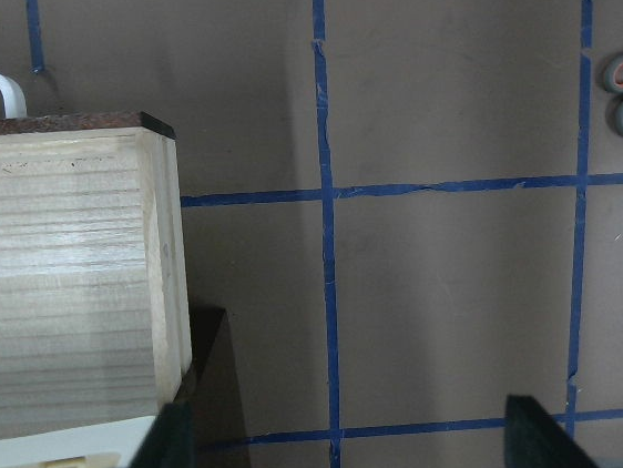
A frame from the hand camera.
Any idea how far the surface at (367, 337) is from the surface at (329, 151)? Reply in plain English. The segment joining the surface at (367, 337) and the surface at (329, 151) has a length of 18.2 cm.
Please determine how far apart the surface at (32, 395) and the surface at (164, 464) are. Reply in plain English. The actual distance between the surface at (32, 395) and the surface at (164, 464) is close to 29.6 cm.
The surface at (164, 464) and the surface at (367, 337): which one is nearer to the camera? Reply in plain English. In this photo, of the surface at (164, 464) and the surface at (367, 337), the one closer to the camera is the surface at (164, 464).
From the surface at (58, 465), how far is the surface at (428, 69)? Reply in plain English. As the crow flies, the surface at (58, 465) to the surface at (428, 69) is 40.1 cm.
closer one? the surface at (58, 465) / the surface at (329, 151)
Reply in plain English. Checking the surface at (58, 465) against the surface at (329, 151), the one with less depth is the surface at (58, 465).
